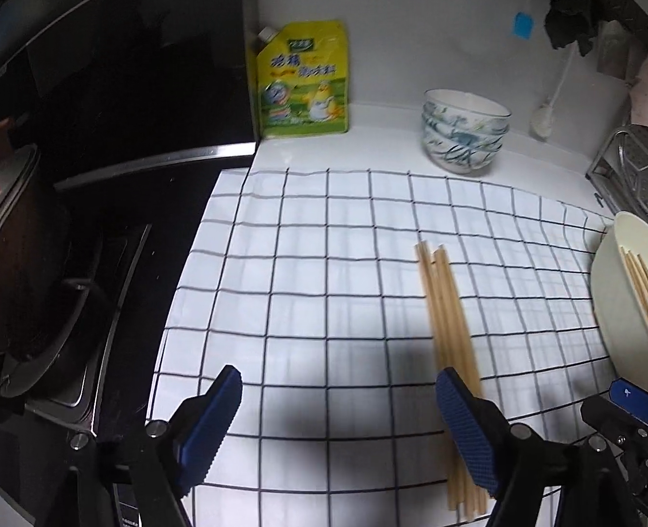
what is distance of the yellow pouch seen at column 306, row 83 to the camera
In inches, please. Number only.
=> 14.4
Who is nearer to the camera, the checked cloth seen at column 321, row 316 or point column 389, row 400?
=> point column 389, row 400
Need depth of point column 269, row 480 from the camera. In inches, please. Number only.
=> 6.3
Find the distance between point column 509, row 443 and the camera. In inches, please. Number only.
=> 2.3
